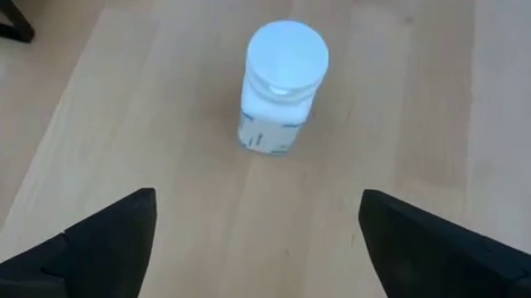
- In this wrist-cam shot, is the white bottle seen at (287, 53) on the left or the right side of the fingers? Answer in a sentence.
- The lateral correction needed for the white bottle seen at (287, 53) is to the right.
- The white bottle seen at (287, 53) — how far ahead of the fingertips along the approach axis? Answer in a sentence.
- Ignoring sideways offset, the white bottle seen at (287, 53) is ahead of the fingertips along the gripper's pointing direction by 84 millimeters.
